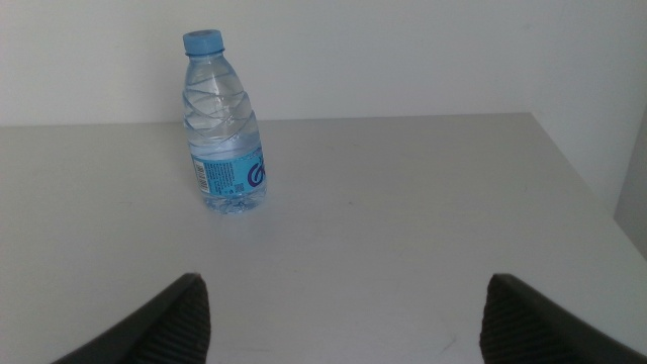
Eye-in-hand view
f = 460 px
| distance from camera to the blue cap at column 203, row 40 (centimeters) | 36.3 |
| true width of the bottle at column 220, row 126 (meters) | 0.061 |
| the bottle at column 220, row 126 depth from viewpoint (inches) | 15.1 |
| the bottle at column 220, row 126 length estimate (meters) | 0.166 |
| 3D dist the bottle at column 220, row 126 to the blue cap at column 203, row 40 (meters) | 0.069 |
